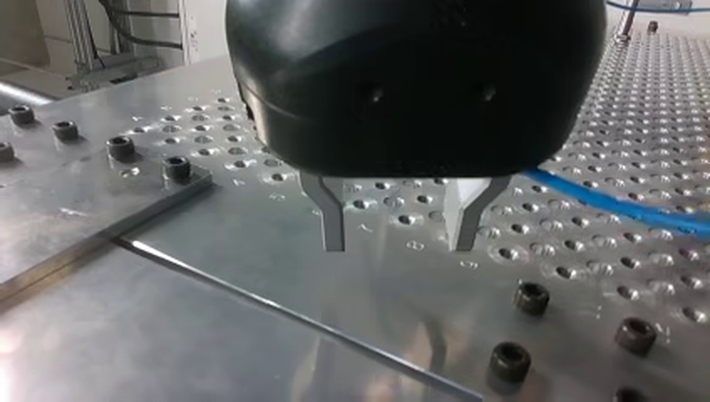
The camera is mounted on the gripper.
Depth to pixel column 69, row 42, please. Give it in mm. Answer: 2241 mm
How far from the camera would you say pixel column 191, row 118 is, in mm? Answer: 265 mm
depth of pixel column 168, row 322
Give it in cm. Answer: 14.0 cm
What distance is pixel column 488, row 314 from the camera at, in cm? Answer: 15.4 cm
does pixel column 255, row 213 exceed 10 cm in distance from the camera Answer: yes
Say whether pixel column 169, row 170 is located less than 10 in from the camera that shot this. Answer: yes
